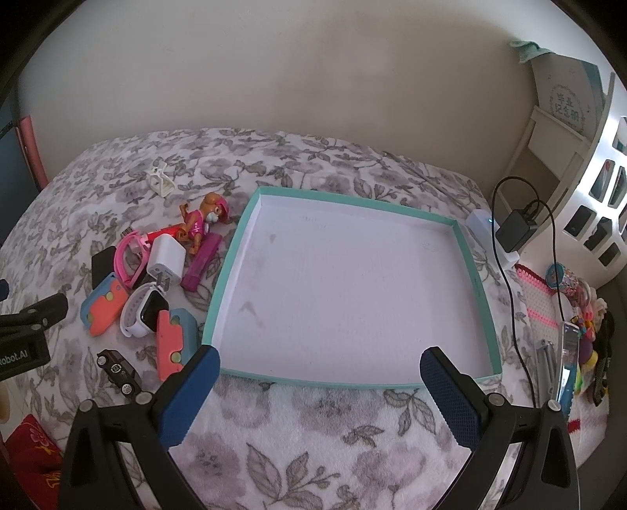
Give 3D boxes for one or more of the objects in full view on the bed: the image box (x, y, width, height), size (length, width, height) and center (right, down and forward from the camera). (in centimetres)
1. white smartwatch: [120, 282, 49, 55], [5.7, 5.5, 3.0], [-17.5, 5.2, 19.3] cm
2. white charger: [147, 234, 39, 50], [4.3, 3.4, 3.9], [-15.7, 0.4, 22.9] cm

